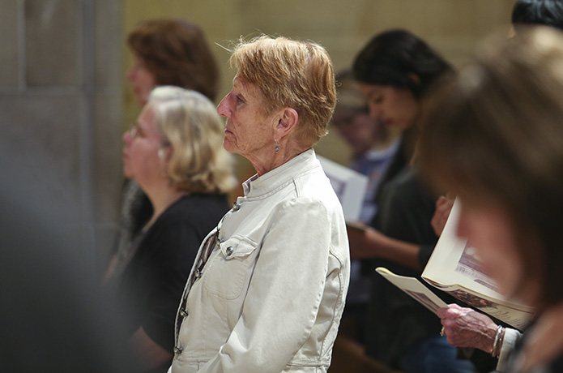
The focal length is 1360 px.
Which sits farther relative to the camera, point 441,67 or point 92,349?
point 441,67

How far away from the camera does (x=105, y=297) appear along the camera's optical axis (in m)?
2.01

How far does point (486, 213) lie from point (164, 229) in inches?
140

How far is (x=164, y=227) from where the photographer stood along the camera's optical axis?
5254 millimetres

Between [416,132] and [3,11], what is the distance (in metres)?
3.89

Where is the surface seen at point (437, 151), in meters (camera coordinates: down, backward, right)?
(-0.05, -1.84, 0.21)

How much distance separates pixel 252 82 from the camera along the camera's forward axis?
11.2 feet

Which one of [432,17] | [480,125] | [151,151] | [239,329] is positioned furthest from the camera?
[432,17]

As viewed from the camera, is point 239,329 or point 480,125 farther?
point 239,329

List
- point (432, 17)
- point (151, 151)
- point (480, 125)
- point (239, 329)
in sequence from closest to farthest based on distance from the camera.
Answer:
1. point (480, 125)
2. point (239, 329)
3. point (151, 151)
4. point (432, 17)

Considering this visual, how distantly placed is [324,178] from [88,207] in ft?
21.4

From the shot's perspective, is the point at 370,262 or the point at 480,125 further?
the point at 370,262

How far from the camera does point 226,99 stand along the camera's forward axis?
350cm

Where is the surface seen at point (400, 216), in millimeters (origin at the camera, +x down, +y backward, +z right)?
(129, -5930, 518)

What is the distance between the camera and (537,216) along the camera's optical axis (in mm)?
1660

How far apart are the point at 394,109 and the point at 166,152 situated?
1157 millimetres

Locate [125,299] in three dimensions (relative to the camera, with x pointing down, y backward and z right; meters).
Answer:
(0.37, -4.45, -0.51)

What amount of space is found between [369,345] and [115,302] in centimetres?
428

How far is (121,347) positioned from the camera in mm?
2061

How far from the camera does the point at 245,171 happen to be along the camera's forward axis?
30.9ft

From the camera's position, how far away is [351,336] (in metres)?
7.98

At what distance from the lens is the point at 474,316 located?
12.6ft

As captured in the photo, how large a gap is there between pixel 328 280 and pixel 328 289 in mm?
24
